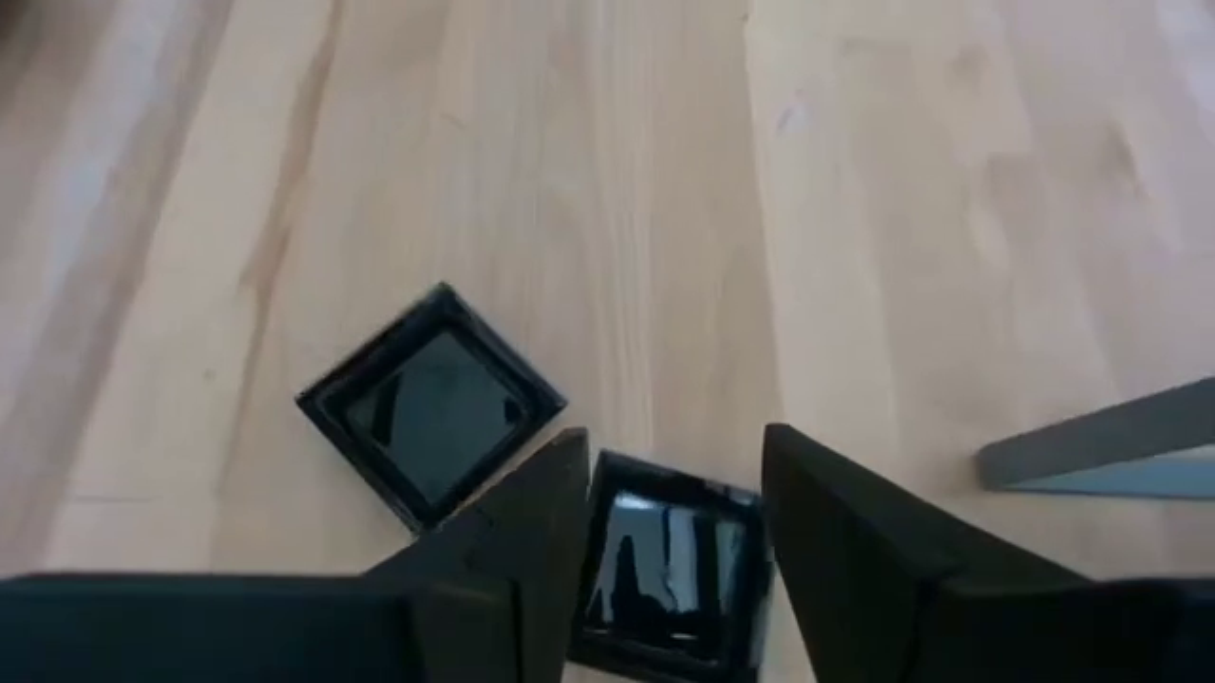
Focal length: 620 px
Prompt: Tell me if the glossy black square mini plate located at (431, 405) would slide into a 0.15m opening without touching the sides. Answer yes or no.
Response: Yes.

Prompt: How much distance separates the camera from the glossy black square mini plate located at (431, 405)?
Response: 21cm.

